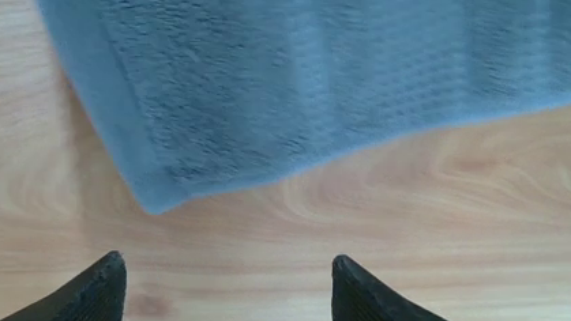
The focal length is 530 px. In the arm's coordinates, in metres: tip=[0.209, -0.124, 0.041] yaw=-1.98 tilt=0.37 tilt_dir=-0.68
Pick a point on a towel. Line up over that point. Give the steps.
Towel: pixel (256, 23)
Where the gripper would land: (217, 206)
Error right in the picture ≈ 0.011 m
Error up in the picture ≈ 0.060 m
Picture right, in the arm's axes = (cos(yaw), sin(yaw)) = (cos(-1.98), sin(-1.98)) = (-0.398, -0.917)
Picture up, in the arm's axes = (-sin(yaw), cos(yaw)) = (0.917, -0.398)
Move = error right × picture right + error up × picture up = 0.011 × (-0.398, -0.917) + 0.060 × (0.917, -0.398) = (0.051, -0.034) m
Target = tip + move = (0.209, -0.124) + (0.051, -0.034) = (0.260, -0.158) m
Length of the move = √(0.051² + (-0.034)²) = 0.061 m
Lined up before moving (within 0.02 m)? 0.061 ≥ 0.02, so no
